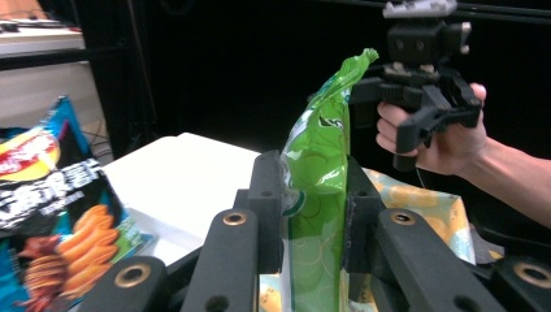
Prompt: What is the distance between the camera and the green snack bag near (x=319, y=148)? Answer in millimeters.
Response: About 83 mm.

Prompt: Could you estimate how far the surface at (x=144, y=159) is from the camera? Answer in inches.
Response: About 21.8 in.

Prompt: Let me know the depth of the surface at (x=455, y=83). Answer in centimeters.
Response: About 24.9 cm.

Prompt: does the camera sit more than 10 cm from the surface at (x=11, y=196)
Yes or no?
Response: Yes.

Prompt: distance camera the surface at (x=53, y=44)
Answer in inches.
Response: About 53.1 in.

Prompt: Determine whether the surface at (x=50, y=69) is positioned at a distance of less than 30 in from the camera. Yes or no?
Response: No.

